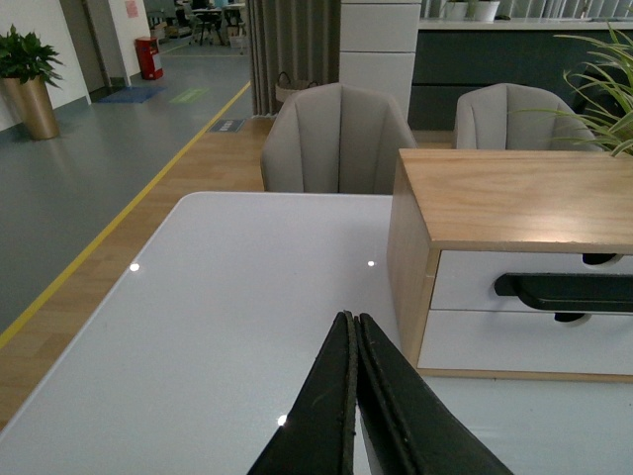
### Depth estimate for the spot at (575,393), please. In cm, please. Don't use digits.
forty-nine centimetres

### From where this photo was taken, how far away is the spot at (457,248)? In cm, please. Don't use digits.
thirty-nine centimetres

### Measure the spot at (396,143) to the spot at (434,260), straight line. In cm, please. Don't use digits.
eighty-three centimetres

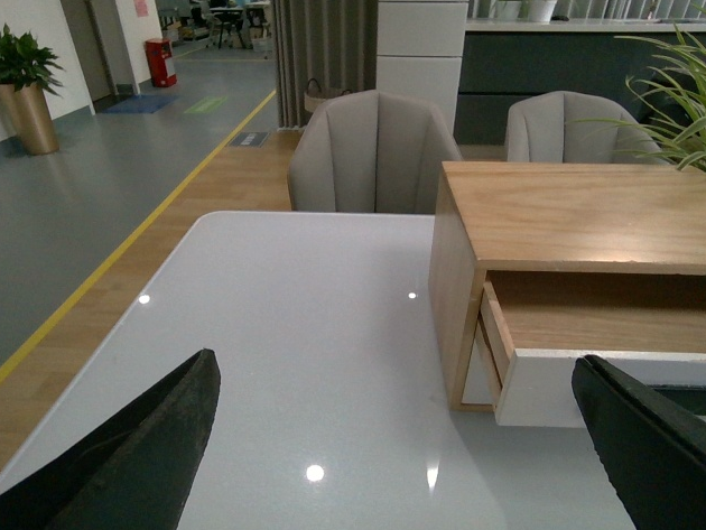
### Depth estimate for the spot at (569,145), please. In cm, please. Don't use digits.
one hundred twenty-eight centimetres

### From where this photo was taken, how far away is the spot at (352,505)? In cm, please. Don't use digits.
forty-three centimetres

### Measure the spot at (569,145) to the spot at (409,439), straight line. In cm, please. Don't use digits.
one hundred eleven centimetres

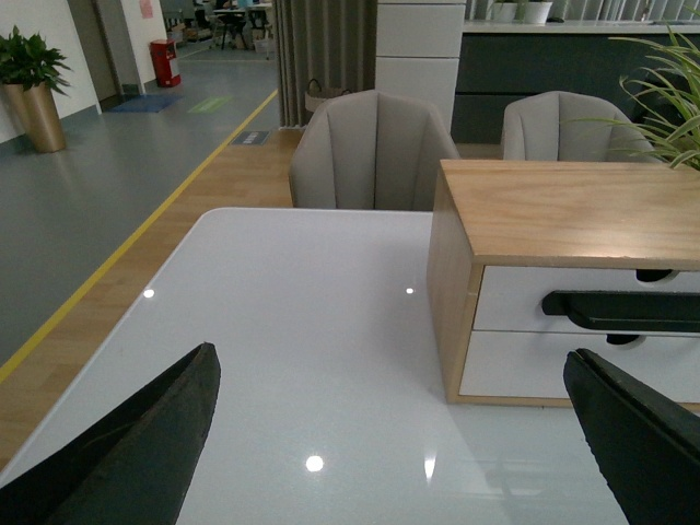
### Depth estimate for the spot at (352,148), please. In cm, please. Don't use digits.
one hundred twenty-one centimetres

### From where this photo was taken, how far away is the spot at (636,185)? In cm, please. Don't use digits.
fifty-five centimetres

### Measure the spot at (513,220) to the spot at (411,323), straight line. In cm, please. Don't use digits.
twenty-five centimetres

